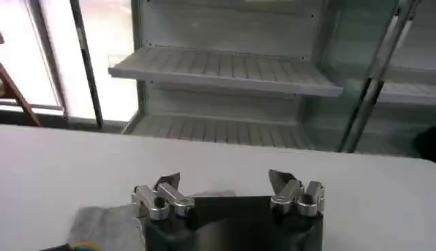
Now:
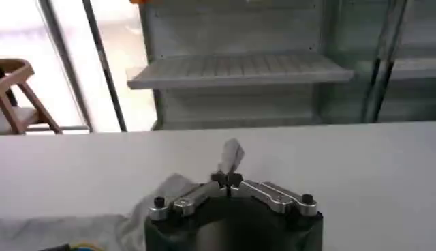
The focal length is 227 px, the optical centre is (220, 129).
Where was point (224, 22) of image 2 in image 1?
[220, 18]
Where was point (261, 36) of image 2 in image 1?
[255, 38]
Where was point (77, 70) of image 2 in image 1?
[55, 46]
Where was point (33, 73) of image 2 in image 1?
[3, 42]
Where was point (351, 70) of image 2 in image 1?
[341, 87]
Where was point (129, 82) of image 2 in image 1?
[110, 69]
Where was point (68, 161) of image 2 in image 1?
[18, 164]
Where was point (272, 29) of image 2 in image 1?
[268, 33]
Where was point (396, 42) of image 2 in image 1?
[388, 66]
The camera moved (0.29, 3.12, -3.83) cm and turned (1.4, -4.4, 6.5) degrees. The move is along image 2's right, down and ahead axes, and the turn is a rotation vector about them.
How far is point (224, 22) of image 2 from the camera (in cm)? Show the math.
Match in image 1: (220, 18)
Lens distortion: small
Without the rotation = (220, 18) rotated by (-1.4, 4.4, -6.5) degrees = (225, 24)
Shift in y = 24 - 22 = 2 px, too small to triangulate
Depth by eye ≈ 113.9 cm
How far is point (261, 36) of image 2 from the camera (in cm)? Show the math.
Match in image 1: (255, 38)
Lens distortion: small
Without the rotation = (255, 38) rotated by (-1.4, 4.4, -6.5) degrees = (262, 39)
Shift in y = 39 - 36 = 3 px, too small to triangulate
Depth by eye ≈ 116.2 cm
